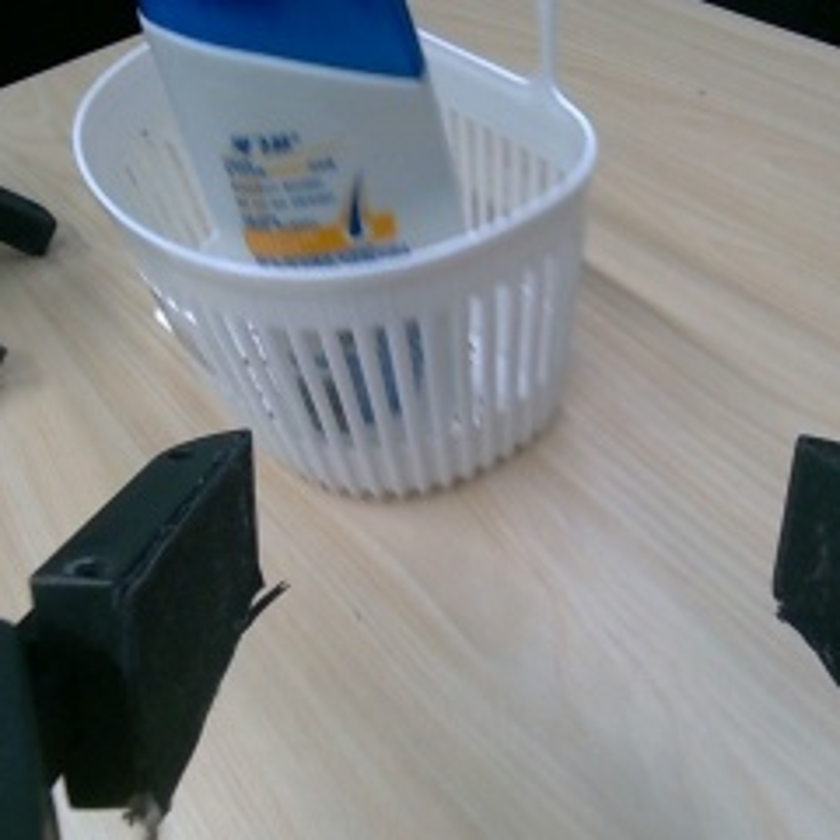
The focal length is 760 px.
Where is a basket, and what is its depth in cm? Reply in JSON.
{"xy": [386, 362], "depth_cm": 20.1}
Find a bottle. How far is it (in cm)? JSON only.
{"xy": [292, 75], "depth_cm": 14.8}
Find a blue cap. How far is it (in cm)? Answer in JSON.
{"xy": [348, 43], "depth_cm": 14.8}
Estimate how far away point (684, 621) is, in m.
0.22
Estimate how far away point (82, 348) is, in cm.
31.1
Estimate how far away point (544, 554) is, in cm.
23.6
